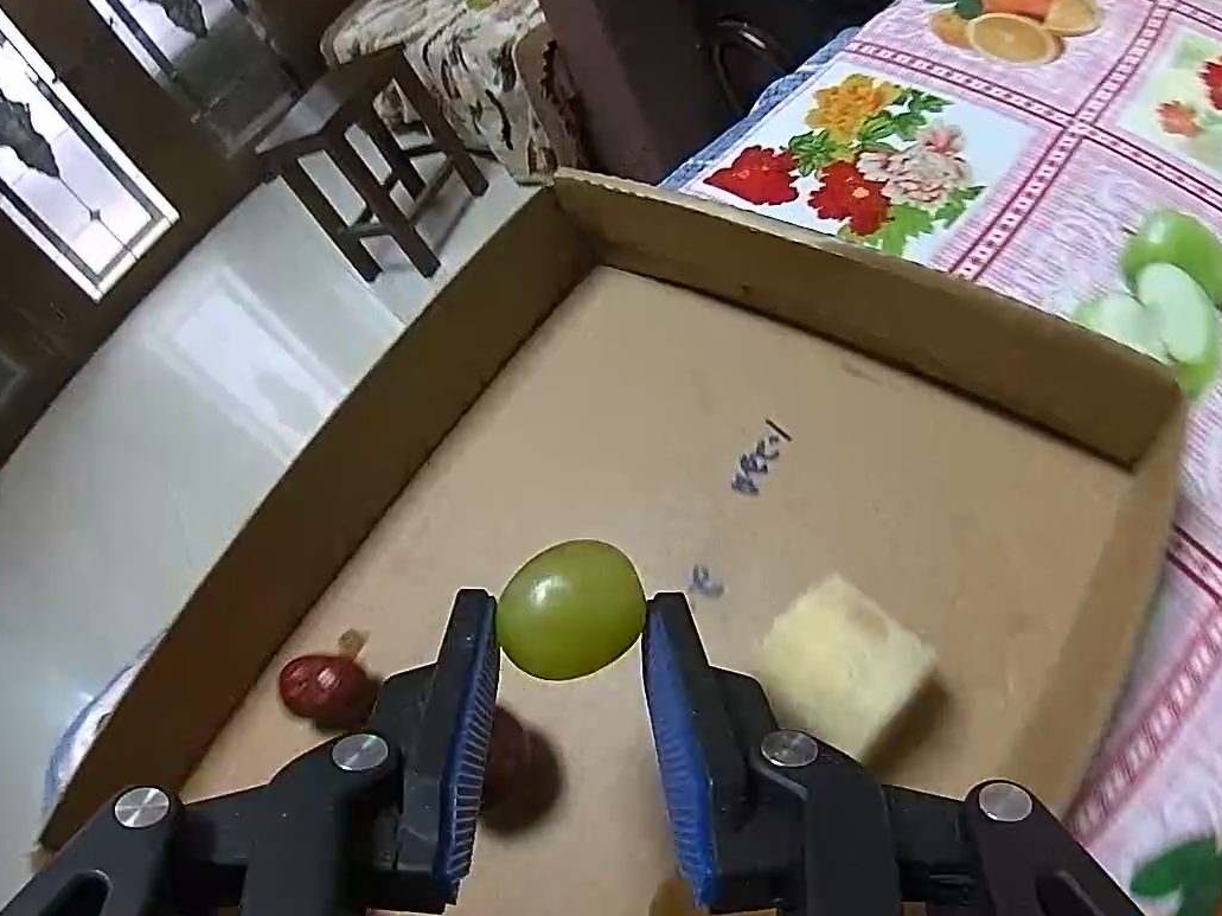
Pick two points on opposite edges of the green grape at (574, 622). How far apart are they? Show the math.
Actual size ≈ 2.1 cm
Edge pixels: (540, 554), (598, 669)
Size in pixels = √((598 - 540)² + (669 - 554)²) = 129 px
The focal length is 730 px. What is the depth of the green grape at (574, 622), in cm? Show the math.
Distance = focal length · actual size / size in pixels = 730 · 2.1 / 129 = 11.9 cm
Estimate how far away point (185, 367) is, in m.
2.149
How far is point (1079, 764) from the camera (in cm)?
9.3
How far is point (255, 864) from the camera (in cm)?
5.8
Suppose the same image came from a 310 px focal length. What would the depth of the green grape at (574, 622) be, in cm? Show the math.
Distance = focal length · actual size / size in pixels = 310 · 2.1 / 129 = 5.0 cm
